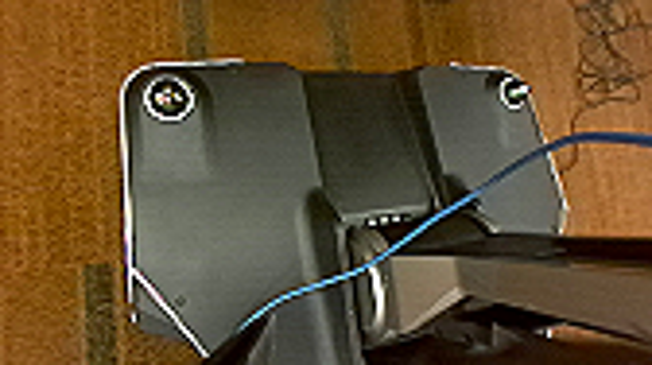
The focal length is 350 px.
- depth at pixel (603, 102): 1087 millimeters
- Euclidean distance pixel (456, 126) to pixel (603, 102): 861 millimeters
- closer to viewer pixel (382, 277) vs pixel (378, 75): pixel (382, 277)
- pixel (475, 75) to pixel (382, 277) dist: 404 millimeters
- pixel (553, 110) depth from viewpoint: 1024 millimeters
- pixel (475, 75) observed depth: 584 millimeters
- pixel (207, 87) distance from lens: 432 millimeters
